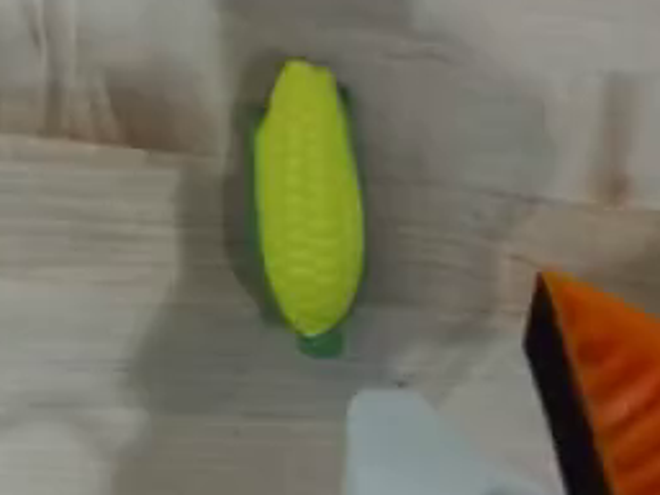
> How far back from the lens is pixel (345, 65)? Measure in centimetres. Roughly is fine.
~32 centimetres
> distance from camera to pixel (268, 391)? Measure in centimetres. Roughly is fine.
~33 centimetres
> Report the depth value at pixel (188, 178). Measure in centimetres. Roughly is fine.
~31 centimetres
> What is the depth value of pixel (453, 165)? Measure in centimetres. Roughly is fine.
~33 centimetres
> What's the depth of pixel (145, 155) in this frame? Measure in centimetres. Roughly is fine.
~31 centimetres
